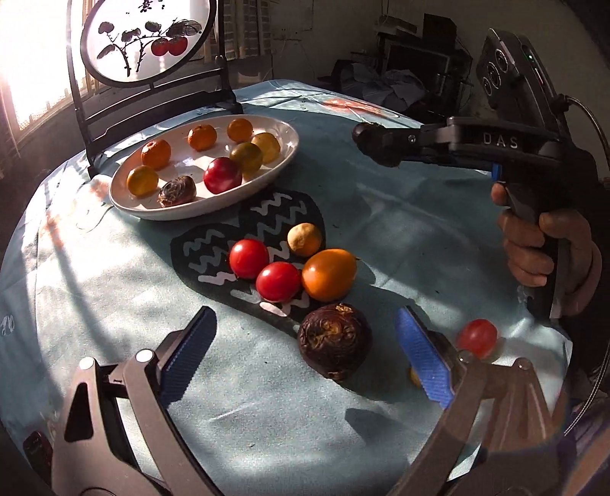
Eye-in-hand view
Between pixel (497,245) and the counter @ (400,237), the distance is 0.125 metres.
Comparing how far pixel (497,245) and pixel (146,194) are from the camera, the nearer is pixel (497,245).
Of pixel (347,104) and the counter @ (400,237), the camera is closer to the counter @ (400,237).
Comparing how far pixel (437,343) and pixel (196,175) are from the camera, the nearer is pixel (437,343).
